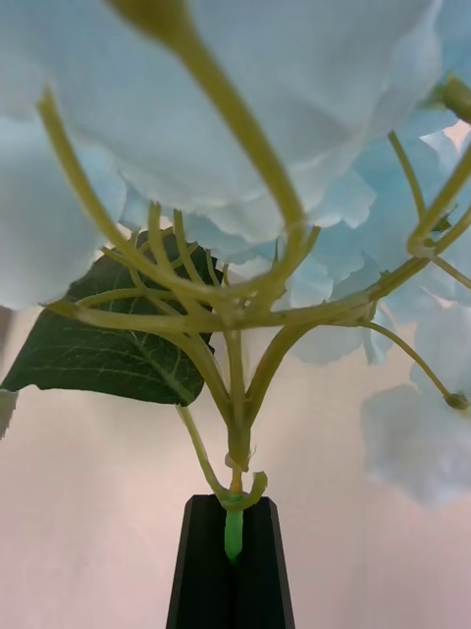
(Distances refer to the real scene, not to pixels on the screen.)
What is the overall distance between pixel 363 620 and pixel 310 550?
4.5 centimetres

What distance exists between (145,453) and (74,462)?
0.04 meters

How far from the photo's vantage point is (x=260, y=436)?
188 mm

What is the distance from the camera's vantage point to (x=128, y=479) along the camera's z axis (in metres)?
0.19

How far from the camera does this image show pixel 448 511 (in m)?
0.19

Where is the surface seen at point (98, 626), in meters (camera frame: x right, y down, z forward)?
(-0.067, 0.154, 0.188)

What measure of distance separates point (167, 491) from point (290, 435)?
2.61 inches

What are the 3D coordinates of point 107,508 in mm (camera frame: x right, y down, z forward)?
(-62, 95, 187)

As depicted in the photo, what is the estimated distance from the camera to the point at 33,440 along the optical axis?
0.18 m

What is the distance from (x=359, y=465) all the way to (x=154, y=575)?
0.378ft

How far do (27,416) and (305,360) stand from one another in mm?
137

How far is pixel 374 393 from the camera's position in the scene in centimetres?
18.9

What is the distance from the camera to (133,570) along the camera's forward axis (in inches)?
7.40

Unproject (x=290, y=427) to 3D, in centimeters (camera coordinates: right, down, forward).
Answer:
(2.8, 5.5, 18.9)

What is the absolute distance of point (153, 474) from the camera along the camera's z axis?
0.19 metres

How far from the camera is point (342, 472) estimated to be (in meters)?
0.19

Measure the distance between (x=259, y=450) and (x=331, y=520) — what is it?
51 mm

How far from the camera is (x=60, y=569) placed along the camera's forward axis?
18.7cm
